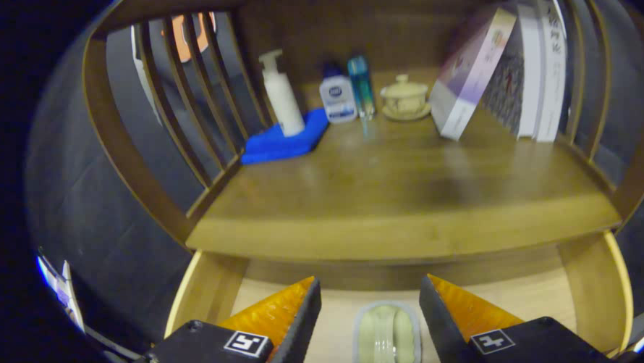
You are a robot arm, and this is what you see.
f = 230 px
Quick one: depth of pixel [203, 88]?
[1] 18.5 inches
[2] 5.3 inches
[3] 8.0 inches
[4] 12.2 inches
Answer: 4
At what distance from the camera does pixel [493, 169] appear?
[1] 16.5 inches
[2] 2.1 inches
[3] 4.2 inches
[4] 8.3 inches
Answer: 4
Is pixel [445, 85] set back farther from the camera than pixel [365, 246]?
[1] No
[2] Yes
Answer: 2
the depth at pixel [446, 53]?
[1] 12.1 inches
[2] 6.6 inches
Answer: 1
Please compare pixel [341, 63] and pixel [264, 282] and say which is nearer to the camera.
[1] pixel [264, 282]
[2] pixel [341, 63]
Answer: 1
